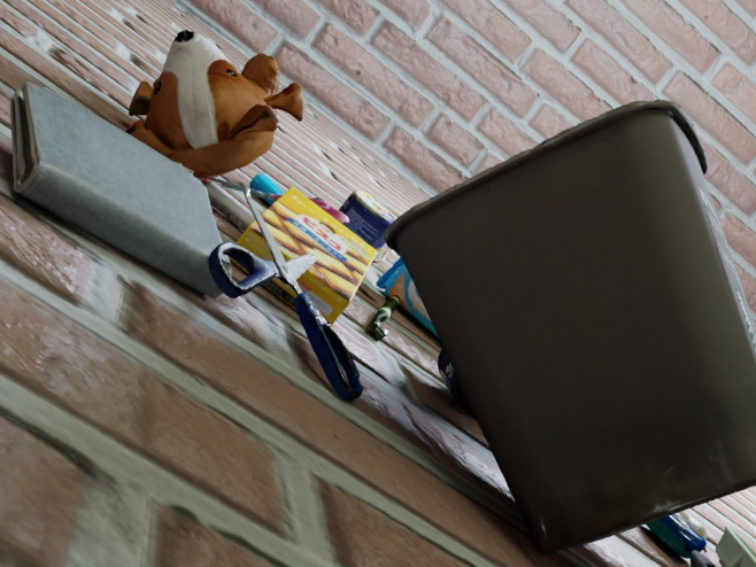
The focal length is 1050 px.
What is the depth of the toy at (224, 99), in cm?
86.0
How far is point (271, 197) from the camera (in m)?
0.877
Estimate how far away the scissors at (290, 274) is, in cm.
63.7
